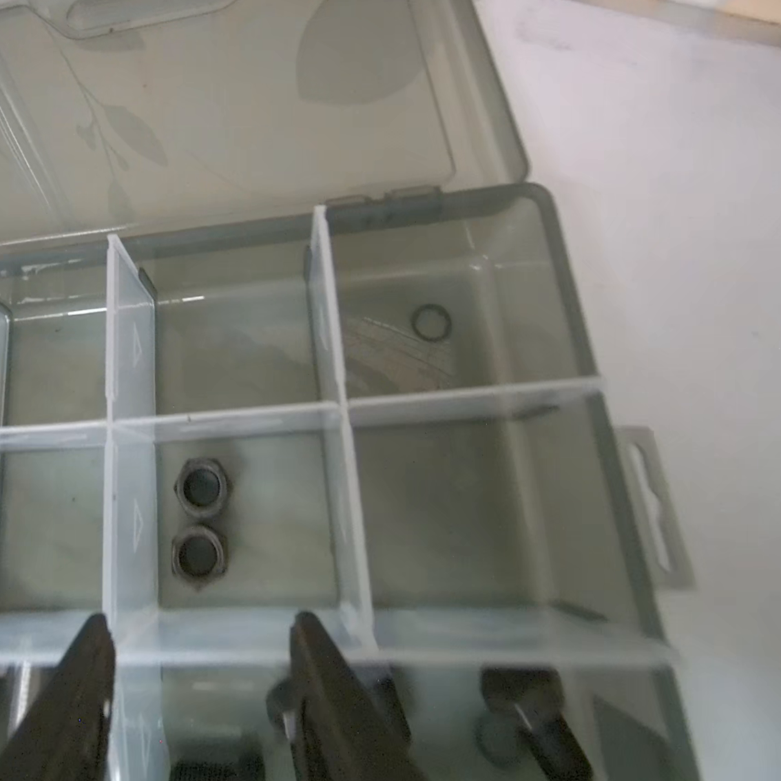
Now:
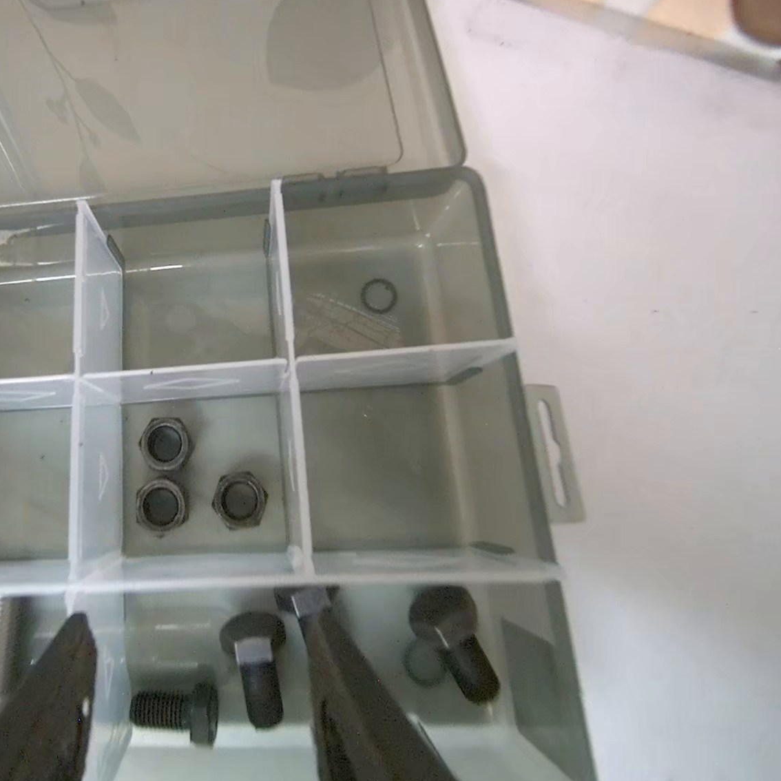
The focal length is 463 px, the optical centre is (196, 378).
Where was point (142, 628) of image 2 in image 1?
[179, 687]
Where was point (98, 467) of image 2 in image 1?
[133, 516]
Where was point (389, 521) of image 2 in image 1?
[453, 573]
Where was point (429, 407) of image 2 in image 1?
[493, 444]
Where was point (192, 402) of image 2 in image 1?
[230, 441]
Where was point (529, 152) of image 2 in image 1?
[595, 161]
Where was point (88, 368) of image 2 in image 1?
[121, 412]
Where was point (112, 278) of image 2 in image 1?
[144, 311]
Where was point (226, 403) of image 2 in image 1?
[266, 441]
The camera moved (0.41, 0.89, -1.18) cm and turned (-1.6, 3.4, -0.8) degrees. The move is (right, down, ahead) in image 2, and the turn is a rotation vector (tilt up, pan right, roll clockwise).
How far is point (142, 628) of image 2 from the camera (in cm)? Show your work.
Match in image 1: (179, 687)
Lens distortion: small, but non-square pixels can throw off triangulation
Depth ≈ 19.0 cm
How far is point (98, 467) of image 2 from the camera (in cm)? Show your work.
Match in image 1: (133, 516)
Lens distortion: small, but non-square pixels can throw off triangulation
Depth ≈ 17.2 cm
